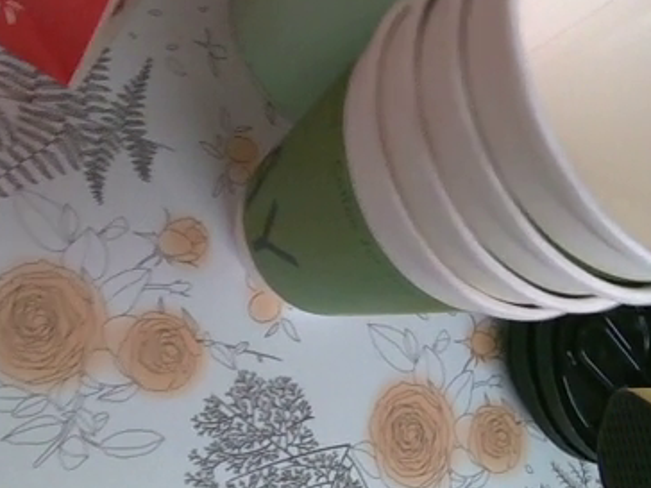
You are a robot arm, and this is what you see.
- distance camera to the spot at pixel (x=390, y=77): 16.0 cm
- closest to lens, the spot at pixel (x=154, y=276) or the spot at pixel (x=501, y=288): the spot at pixel (x=501, y=288)
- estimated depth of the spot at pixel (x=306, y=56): 25.1 cm
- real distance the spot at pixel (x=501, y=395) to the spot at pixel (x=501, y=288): 16.4 cm
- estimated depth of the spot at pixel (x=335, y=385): 27.0 cm
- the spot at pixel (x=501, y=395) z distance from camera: 31.0 cm
